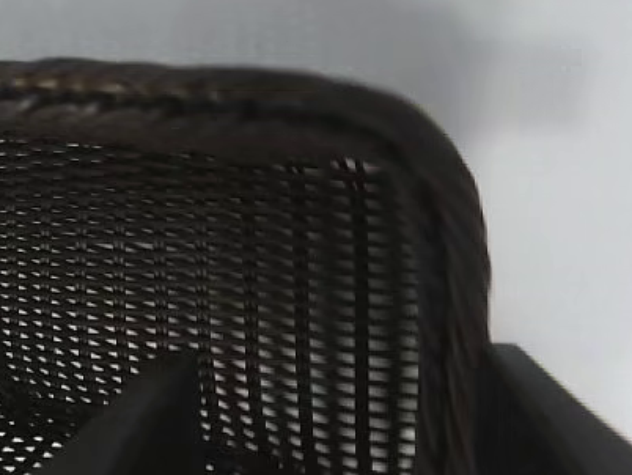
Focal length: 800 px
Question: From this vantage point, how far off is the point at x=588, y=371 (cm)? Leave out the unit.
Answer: 30.0

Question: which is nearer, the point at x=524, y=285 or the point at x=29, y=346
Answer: point at x=524, y=285

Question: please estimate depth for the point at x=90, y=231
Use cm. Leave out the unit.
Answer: 33.9

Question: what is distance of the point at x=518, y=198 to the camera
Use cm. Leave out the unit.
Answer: 30.1

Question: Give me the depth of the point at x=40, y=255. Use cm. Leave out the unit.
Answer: 35.0

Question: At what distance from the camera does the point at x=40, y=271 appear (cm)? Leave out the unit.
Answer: 34.9

